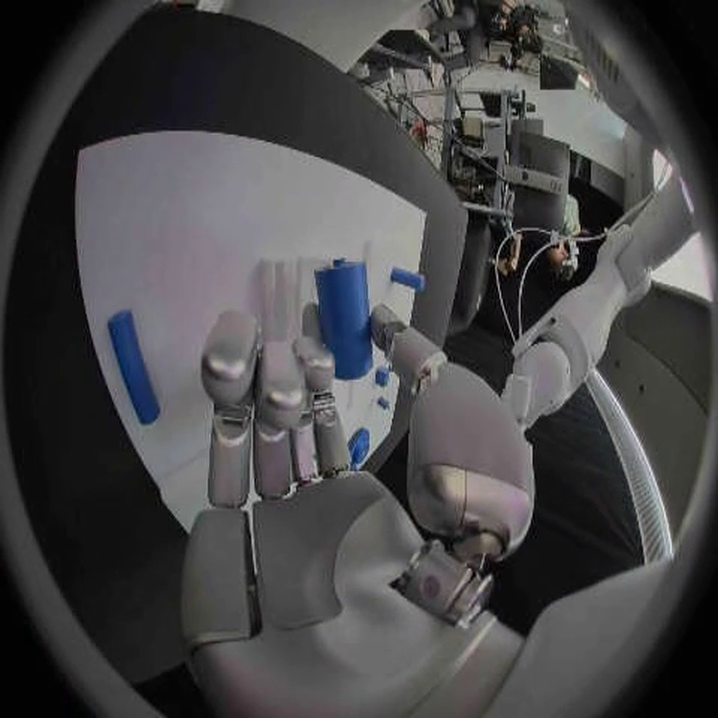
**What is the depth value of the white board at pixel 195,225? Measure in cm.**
7.9

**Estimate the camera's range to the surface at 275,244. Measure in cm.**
12.1

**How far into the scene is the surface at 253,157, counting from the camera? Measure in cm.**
8.8

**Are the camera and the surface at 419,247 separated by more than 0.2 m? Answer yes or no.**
Yes.

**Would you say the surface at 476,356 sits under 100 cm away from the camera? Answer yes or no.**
No.

